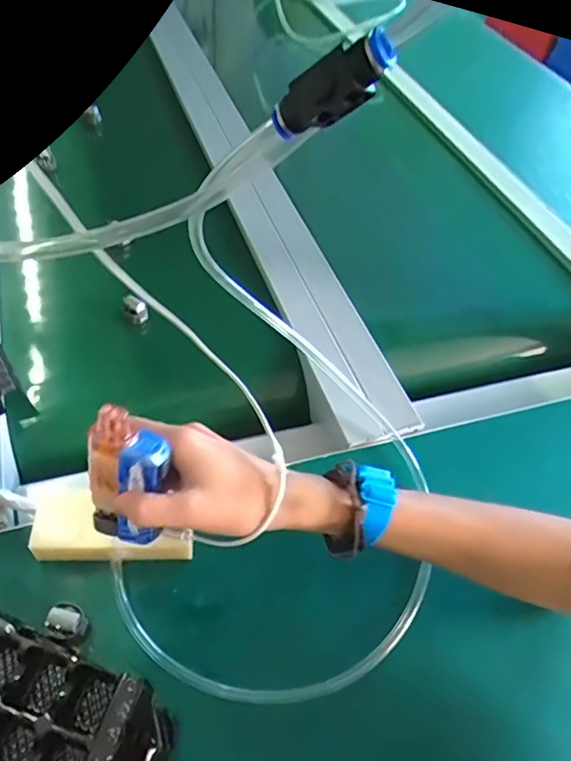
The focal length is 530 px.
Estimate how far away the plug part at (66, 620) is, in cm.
37.4
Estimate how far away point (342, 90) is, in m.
0.191
